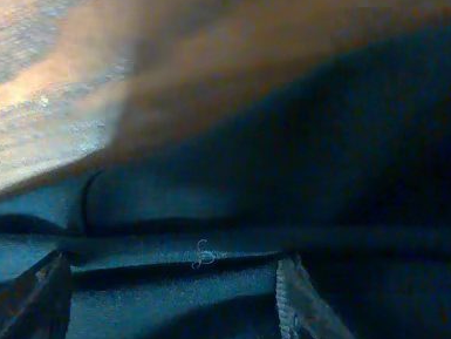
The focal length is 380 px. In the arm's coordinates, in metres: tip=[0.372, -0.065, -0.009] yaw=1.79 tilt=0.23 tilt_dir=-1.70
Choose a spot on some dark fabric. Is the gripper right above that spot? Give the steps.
Dark fabric: at (382, 167)
Where the gripper would land: (181, 263)
Offset right in the picture: about 0.045 m
Offset up in the picture: about 0.031 m
Picture right, in the arm's axes = (cos(yaw), sin(yaw)) = (cos(1.79), sin(1.79)) = (-0.217, 0.976)
Picture up, in the arm's axes = (-sin(yaw), cos(yaw)) = (-0.976, -0.217)
Move = offset right * picture right + offset up * picture up = 0.045 * (-0.217, 0.976) + 0.031 * (-0.976, -0.217) = (-0.040, 0.037) m
Target = tip + move = (0.372, -0.065) + (-0.040, 0.037) = (0.332, -0.028) m
Length of the move = sqrt((-0.040)^2 + 0.037^2) = 0.054 m
Lined up (within 0.02 m)? 0.054 >= 0.02, so no
